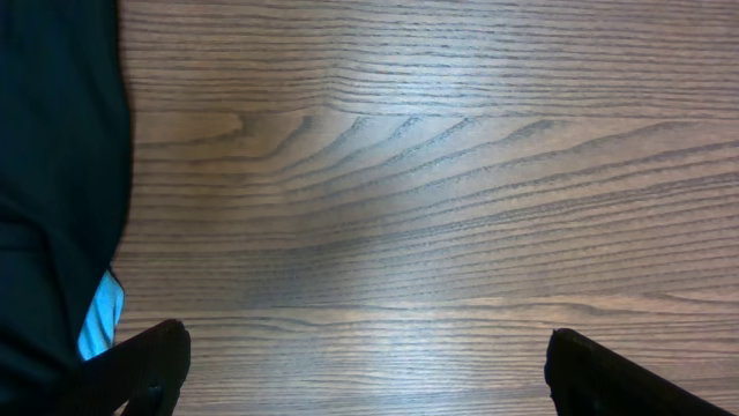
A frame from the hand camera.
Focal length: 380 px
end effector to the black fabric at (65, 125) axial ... 12 centimeters.
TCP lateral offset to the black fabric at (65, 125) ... Left 16 centimeters.
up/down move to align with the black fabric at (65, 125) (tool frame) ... Up 3 centimeters.
